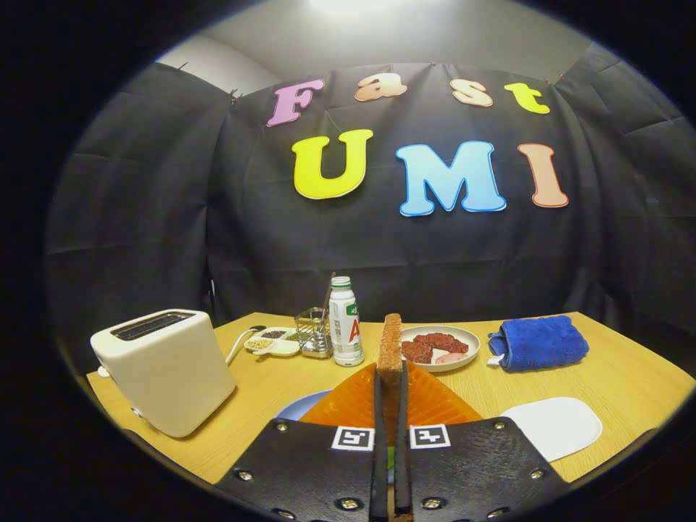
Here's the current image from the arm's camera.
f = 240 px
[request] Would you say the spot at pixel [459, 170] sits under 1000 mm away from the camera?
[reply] yep
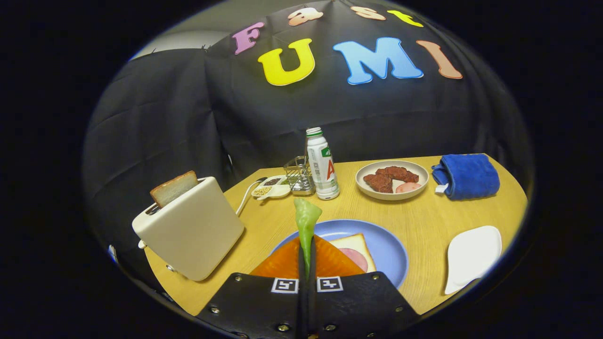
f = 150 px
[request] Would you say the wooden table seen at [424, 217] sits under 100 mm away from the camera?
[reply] nope
